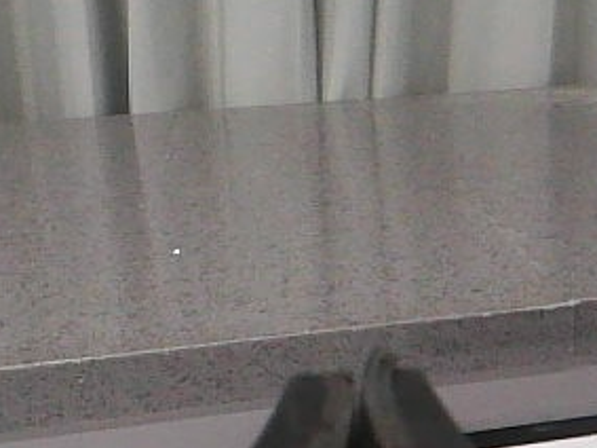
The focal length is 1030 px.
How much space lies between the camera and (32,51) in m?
1.151

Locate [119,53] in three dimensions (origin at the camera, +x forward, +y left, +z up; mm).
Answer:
(1165, 200, 190)

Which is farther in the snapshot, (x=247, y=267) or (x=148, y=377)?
(x=247, y=267)

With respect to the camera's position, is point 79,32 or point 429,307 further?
point 79,32

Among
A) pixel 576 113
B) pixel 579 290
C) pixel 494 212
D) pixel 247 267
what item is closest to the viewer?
pixel 579 290

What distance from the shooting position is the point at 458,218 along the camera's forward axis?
2.545 feet

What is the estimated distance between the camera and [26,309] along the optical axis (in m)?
0.649

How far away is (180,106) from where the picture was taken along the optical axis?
118.5 centimetres

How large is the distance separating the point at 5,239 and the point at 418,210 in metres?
0.309

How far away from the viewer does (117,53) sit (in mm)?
1164

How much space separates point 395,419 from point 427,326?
509mm

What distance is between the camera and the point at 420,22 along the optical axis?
1.210 m

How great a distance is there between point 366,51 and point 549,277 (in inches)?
23.27

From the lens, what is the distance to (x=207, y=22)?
1160mm

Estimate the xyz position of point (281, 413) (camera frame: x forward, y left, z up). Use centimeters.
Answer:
(10.8, 0.2, -2.0)

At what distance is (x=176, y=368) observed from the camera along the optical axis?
1.939ft

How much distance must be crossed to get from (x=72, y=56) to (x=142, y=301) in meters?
0.557

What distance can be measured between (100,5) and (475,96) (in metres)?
0.435

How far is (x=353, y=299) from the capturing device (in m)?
0.638

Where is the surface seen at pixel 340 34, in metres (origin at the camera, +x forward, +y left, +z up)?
(1.174, -0.048, 0.215)

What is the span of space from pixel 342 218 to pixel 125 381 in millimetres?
254

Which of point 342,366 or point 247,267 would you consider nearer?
point 342,366

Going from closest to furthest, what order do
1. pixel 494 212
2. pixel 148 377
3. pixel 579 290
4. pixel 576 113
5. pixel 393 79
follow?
pixel 148 377, pixel 579 290, pixel 494 212, pixel 576 113, pixel 393 79
